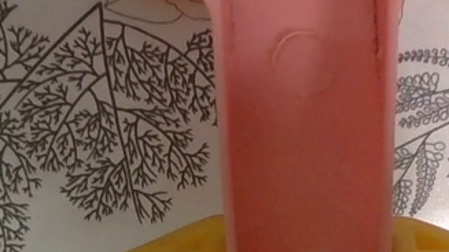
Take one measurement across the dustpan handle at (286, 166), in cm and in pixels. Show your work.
Real size ≈ 2.4 cm
Edge pixels: (224, 168), (391, 164)
Apparent size = √((391 − 224)² + (168 − 164)²) = 167 px
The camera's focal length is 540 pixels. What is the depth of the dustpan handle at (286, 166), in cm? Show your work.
Depth = focal length × real size / apparent size = 540 × 2.4 / 167 = 7.8 cm
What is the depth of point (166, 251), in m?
0.079
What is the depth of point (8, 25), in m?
0.111
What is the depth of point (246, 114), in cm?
7.7
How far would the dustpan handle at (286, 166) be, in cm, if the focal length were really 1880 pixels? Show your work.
Depth = focal length × real size / apparent size = 1880 × 2.4 / 167 = 27.0 cm
